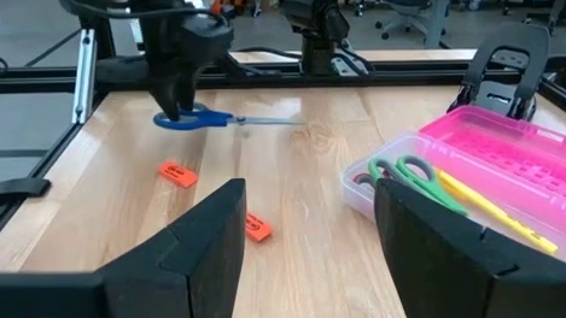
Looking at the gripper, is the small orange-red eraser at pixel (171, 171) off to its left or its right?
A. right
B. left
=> B.
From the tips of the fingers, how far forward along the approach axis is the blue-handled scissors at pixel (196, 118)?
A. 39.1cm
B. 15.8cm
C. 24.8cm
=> A.
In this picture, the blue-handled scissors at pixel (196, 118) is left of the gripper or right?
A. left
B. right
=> A.
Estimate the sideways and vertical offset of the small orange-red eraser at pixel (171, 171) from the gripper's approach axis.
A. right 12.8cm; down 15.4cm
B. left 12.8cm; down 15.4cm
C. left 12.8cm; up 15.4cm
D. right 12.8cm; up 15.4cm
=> B.
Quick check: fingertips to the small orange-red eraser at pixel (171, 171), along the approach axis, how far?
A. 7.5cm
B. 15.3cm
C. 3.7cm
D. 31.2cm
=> D.
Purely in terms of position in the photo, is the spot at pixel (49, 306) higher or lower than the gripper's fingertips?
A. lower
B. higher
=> A.
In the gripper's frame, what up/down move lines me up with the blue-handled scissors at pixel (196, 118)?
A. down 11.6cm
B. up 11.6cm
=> A.
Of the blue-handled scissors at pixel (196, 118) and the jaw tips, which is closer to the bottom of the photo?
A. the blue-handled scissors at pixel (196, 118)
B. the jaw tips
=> B.
